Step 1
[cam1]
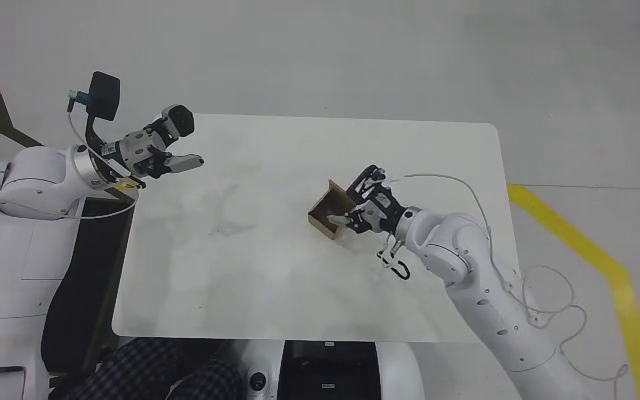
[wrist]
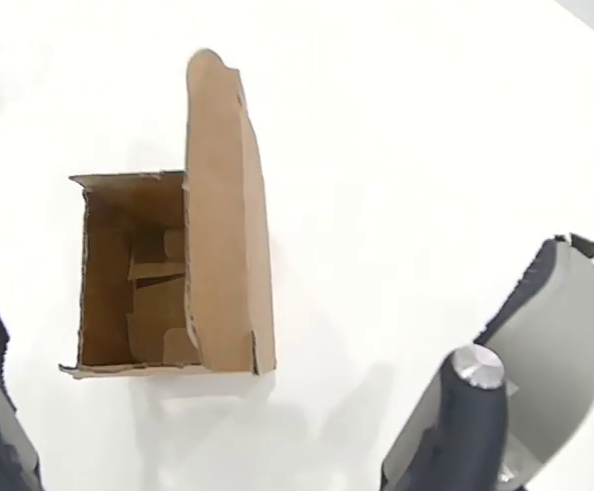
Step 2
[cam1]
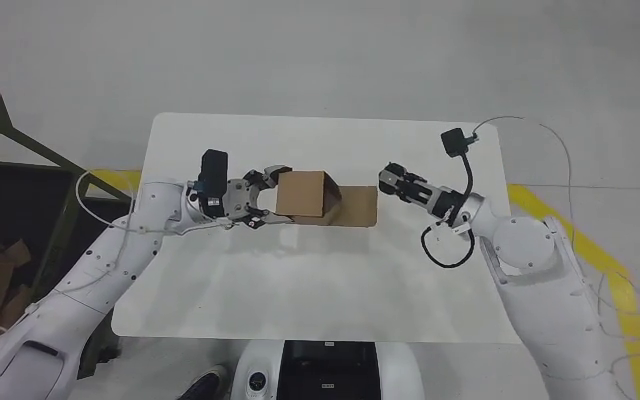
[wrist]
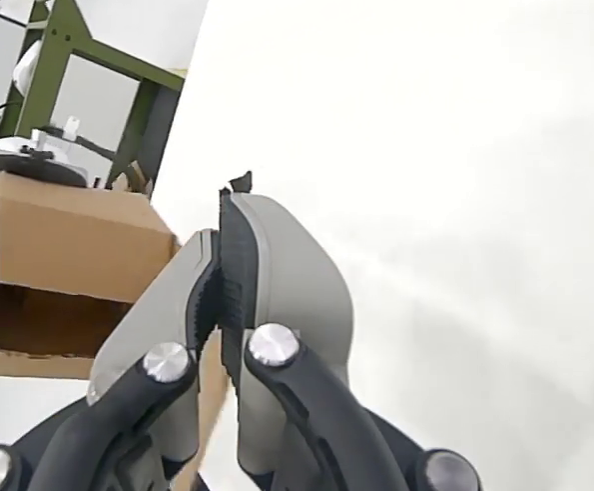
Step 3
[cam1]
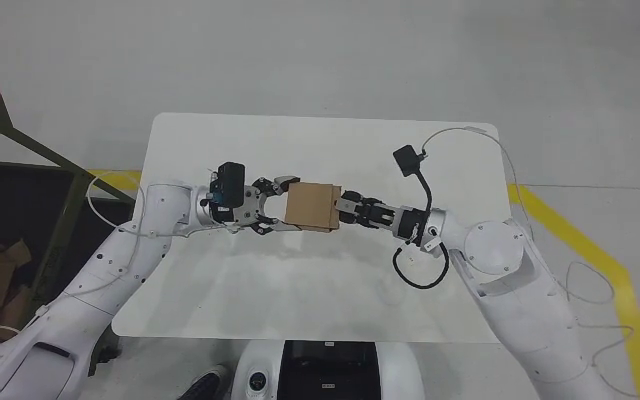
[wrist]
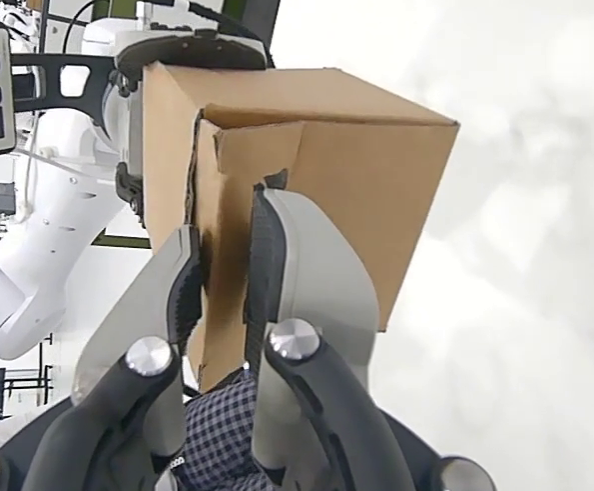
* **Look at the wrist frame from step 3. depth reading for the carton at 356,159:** 5.9 inches
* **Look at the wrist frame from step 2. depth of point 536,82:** 12.5 inches
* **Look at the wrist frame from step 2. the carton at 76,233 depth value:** 7.4 inches
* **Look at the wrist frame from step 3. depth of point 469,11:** 13.9 inches
